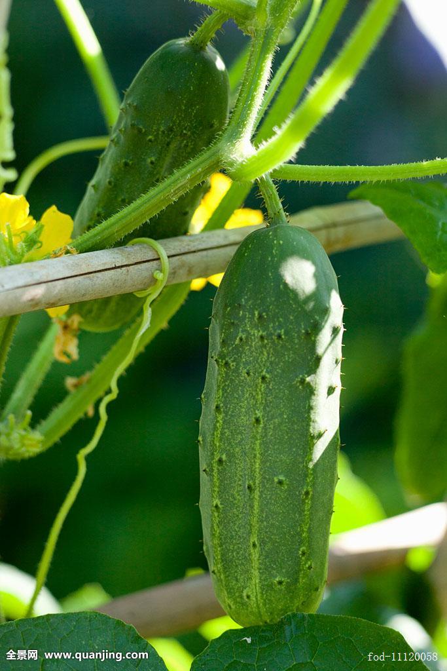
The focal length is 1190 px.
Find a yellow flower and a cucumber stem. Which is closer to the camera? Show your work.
Yellow flower: at (207, 214), depth ≈ 45.3 cm
Cucumber stem: at (152, 200), depth ≈ 35.6 cm
Compare the depths: 35.6 < 45.3
Answer: cucumber stem
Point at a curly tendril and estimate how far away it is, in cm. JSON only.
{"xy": [103, 420], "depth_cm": 38.0}
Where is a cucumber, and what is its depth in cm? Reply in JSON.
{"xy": [271, 425], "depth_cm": 34.7}
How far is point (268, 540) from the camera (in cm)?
35.1
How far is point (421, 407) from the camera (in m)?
0.536
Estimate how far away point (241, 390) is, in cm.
34.9
